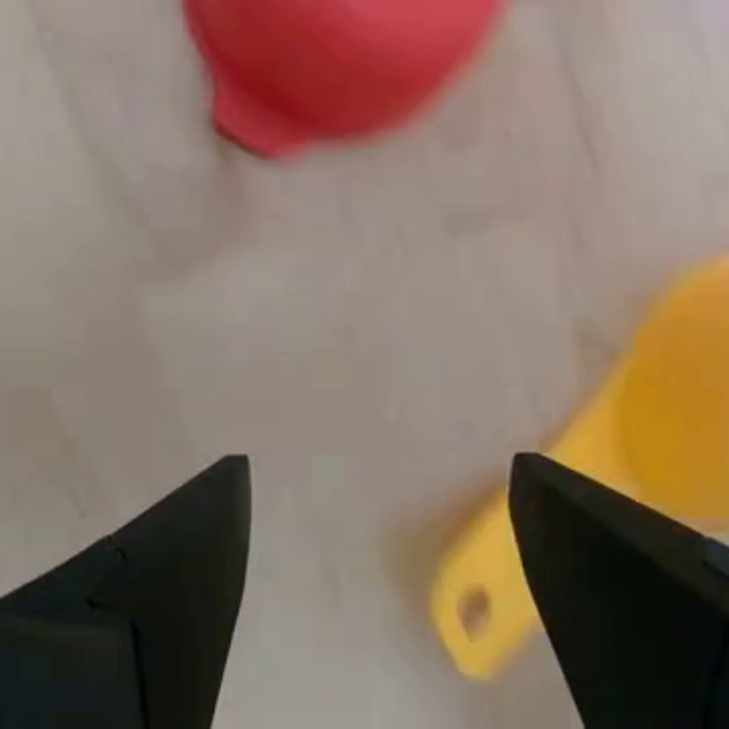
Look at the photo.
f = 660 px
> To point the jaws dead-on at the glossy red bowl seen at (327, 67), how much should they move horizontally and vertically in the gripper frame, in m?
0.009 m to the left, 0.065 m up.
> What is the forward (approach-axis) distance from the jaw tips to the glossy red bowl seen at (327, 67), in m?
0.030 m.
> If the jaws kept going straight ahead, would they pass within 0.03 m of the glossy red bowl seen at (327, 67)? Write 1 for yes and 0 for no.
0
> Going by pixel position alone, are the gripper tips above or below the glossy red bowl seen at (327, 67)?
Below.
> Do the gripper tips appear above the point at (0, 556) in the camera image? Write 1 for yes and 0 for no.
1.
